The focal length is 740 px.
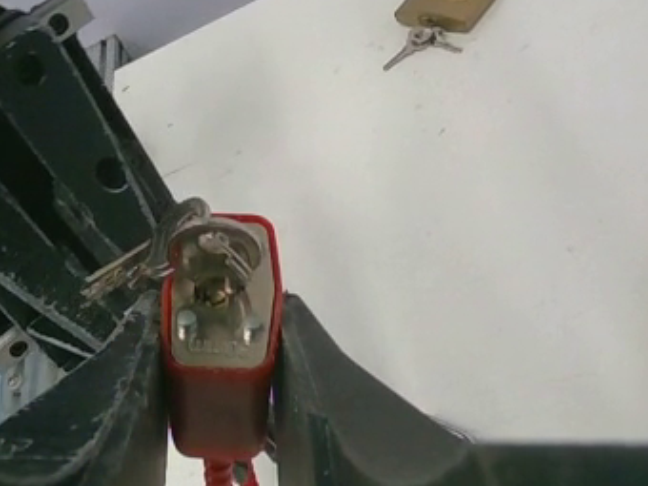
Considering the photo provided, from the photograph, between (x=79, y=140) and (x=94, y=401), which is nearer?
(x=94, y=401)

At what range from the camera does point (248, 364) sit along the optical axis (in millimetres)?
119

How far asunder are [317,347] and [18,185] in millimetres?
116

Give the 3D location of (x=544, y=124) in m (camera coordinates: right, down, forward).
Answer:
(0.138, -0.076, 0.490)

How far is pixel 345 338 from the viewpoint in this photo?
444 millimetres

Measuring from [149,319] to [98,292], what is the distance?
6.7 centimetres

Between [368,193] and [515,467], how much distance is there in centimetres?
47.8

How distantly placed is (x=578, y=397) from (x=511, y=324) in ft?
0.17

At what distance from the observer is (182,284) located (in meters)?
0.12

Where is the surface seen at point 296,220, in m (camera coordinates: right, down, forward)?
(-0.021, -0.016, 0.521)

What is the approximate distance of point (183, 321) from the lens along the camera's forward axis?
12.0 centimetres

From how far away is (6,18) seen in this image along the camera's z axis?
0.18m

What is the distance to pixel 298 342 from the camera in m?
0.11

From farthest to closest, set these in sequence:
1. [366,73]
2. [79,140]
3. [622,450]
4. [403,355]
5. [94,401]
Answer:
1. [366,73]
2. [403,355]
3. [79,140]
4. [94,401]
5. [622,450]

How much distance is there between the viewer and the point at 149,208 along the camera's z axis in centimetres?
19.1

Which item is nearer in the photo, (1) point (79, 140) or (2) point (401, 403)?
(2) point (401, 403)

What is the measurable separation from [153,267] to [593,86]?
1.432ft

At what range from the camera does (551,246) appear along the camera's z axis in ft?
1.42

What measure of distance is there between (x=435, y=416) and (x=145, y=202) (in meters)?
0.25

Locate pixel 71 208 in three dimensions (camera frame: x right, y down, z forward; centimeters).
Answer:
(-6.6, -0.9, 18.7)

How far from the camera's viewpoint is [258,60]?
26.13 inches

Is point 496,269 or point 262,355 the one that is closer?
point 262,355

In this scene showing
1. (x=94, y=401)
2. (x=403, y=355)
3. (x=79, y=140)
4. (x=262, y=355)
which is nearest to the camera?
(x=94, y=401)
